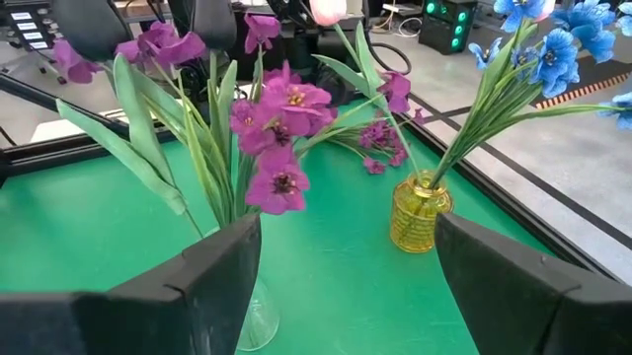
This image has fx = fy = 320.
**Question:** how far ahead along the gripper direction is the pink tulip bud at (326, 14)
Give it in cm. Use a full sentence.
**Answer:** For the fingertips to be even with the pink tulip bud at (326, 14), the arm must advance 21.9 cm.

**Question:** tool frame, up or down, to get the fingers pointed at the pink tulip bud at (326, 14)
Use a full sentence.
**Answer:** For pointing at the pink tulip bud at (326, 14), the required vertical shift in gripper coordinates is up.

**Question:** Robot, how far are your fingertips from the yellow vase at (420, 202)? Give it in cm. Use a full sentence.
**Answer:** The Euclidean distance from the gripper fingertips to the yellow vase at (420, 202) is 28.2 cm.

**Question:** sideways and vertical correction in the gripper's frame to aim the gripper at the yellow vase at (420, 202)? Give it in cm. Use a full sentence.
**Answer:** In gripper coordinates, pointing the fingers straight at the yellow vase at (420, 202) calls for a shift of 11.0 cm to the right and 10.3 cm down.

